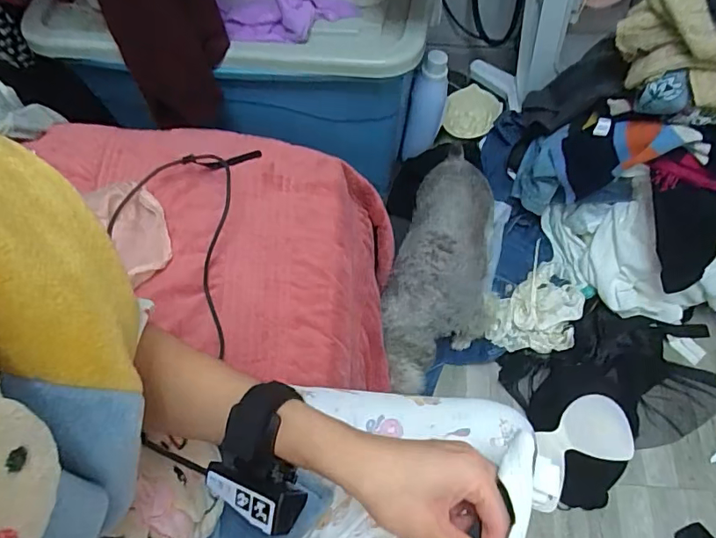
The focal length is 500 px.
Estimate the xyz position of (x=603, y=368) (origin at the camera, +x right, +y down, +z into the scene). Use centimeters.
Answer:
(50.6, 20.5, 97.5)

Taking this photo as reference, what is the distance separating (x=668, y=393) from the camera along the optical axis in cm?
96.1

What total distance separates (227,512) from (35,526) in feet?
0.850

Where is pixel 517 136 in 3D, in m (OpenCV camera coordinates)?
(0.362, -0.296, 1.105)

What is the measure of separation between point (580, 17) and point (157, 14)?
800mm

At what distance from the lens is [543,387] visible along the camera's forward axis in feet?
3.219

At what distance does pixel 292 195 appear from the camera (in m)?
0.719

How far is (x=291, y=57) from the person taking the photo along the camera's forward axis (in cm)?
87.7

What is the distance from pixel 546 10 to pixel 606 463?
0.923 meters

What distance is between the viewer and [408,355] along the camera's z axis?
2.790 ft

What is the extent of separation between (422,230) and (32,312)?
27.82 inches

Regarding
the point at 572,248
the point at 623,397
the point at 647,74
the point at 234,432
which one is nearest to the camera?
the point at 234,432

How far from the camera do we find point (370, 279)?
0.805m

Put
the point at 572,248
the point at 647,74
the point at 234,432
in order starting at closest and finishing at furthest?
the point at 234,432
the point at 647,74
the point at 572,248

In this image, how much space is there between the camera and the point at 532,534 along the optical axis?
87.4cm

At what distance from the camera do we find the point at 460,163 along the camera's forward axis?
903 millimetres

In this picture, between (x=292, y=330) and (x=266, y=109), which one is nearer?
(x=292, y=330)

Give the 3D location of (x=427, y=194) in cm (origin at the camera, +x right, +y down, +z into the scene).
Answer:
(12.6, -13.2, 88.7)

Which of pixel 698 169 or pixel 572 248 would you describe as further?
pixel 572 248

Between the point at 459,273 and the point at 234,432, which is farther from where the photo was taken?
the point at 459,273

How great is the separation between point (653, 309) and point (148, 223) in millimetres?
964

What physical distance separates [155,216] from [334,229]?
9.33 inches

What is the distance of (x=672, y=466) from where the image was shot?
2.953 feet
